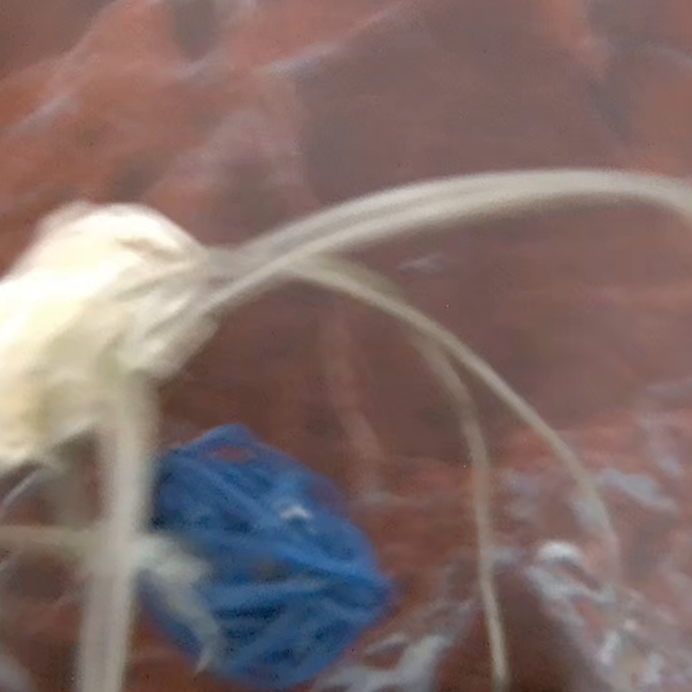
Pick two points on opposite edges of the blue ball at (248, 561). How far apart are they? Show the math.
True size: about 2.4 cm
Opposite edges: (195, 586), (346, 515)
Apparent size = sqrt((346 - 195)^2 + (586 - 515)^2) = 167 px
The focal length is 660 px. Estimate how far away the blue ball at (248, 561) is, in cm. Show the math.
Depth = focal length * true size / apparent size = 660 * 2.4 / 167 = 9.5 cm
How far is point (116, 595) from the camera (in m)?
0.097
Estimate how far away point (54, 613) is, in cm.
9.7
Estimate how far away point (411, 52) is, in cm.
10.0
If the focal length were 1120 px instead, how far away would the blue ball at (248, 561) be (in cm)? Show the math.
Depth = focal length * true size / apparent size = 1120 * 2.4 / 167 = 16.1 cm
